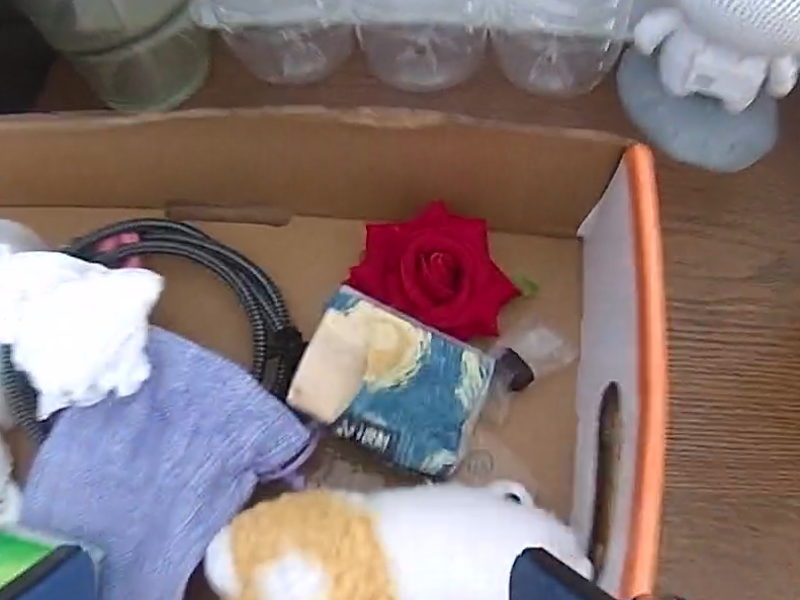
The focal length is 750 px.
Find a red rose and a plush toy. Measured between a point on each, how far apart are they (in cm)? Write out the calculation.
Red rose: pixel (433, 269), depth ~ 26.9 cm
Plush toy: pixel (332, 585), depth ~ 21.7 cm
Offset across the image ~ 10.8 cm
Depth offset = 26.9 - 21.7 = 5.2 cm
Total distance = sqrt(offset across the image**2 + depth offset**2) = sqrt(10.8**2 + 5.2**2) = 12.0 cm
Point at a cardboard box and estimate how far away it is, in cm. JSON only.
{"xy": [281, 182], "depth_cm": 30.0}
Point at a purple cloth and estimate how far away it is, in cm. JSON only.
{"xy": [141, 480], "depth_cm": 26.9}
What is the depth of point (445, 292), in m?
0.268
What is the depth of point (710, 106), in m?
0.299
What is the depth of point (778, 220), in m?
0.289
